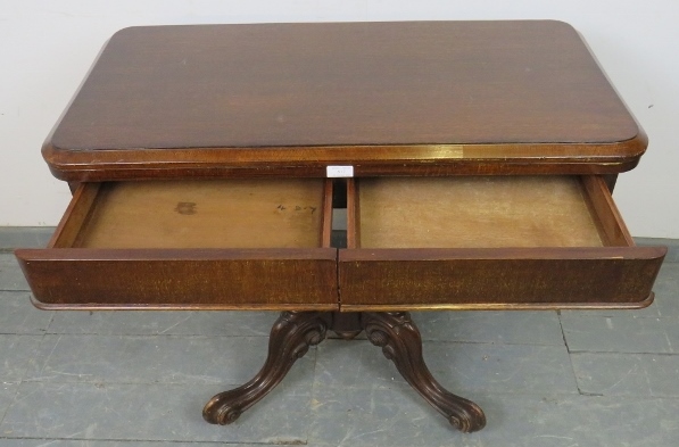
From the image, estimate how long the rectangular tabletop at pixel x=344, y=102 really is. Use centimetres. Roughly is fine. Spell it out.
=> eighty-seven centimetres
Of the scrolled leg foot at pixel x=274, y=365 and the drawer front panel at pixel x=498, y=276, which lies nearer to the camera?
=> the drawer front panel
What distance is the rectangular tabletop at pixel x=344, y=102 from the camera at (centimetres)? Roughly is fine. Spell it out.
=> one hundred fifty-seven centimetres
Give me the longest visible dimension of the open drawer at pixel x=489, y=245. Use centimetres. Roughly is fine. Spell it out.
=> forty-five centimetres
